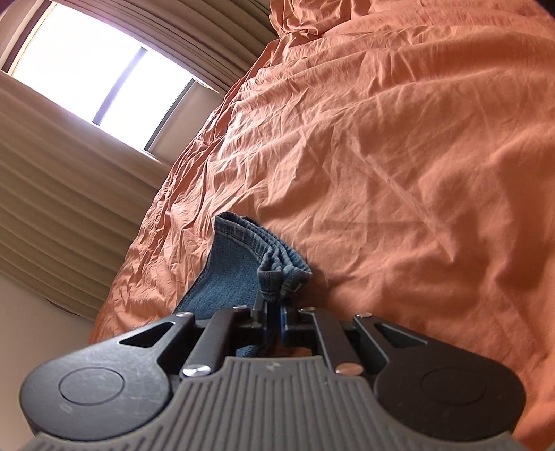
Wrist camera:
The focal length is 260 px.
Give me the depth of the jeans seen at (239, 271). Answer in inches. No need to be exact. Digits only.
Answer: 8
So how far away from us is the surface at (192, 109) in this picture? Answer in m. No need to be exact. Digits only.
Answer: 1.47
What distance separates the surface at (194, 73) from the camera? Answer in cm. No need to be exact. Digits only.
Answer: 124
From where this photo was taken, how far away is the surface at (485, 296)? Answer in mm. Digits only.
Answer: 86
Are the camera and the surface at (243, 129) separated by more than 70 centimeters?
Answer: nope
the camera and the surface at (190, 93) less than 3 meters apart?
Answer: yep
